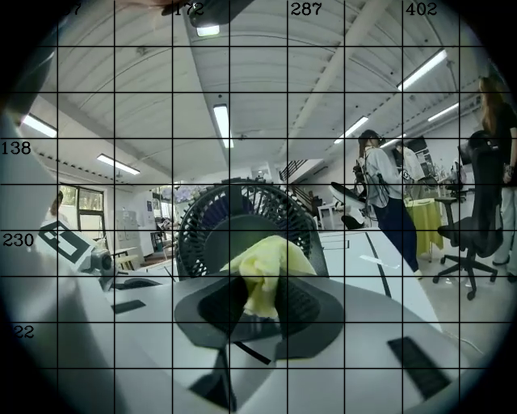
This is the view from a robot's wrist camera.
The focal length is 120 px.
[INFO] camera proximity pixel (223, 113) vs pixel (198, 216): pixel (198, 216)
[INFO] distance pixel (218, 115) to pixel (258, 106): 87 centimetres
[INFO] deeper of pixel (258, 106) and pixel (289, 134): pixel (289, 134)
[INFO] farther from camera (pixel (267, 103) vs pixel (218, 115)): pixel (267, 103)
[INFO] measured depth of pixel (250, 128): 251 centimetres
